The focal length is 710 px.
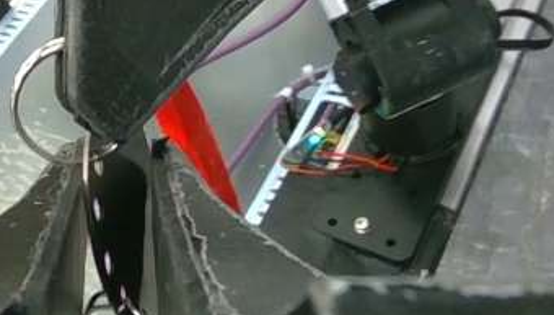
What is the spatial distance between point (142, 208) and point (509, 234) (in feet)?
1.30

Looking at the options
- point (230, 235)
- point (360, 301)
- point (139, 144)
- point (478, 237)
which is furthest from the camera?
point (478, 237)

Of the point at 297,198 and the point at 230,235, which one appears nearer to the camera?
the point at 230,235

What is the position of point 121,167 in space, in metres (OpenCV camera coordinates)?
(-0.027, 0.002, 0.123)

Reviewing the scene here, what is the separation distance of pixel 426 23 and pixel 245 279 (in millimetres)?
352

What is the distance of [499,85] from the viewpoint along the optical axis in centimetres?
55.1

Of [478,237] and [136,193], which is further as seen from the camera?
[478,237]

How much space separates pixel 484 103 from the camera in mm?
543

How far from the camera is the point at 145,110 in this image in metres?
0.12

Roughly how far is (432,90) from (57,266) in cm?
36.3

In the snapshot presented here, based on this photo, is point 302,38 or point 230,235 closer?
point 230,235

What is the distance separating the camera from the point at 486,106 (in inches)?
21.35

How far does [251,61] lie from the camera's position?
61.4cm

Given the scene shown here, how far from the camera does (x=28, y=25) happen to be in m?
0.71

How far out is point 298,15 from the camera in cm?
63.4

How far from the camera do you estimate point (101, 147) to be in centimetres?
11.9

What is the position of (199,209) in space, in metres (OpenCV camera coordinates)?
(-0.012, 0.008, 0.104)

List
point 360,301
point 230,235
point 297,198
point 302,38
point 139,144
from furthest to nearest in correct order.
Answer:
point 302,38 → point 297,198 → point 139,144 → point 230,235 → point 360,301

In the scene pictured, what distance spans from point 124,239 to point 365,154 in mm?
408

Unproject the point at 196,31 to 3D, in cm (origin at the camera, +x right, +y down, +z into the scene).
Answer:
(-1.3, -2.1, 11.7)

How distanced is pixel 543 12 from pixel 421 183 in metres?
0.18

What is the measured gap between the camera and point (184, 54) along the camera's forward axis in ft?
0.38
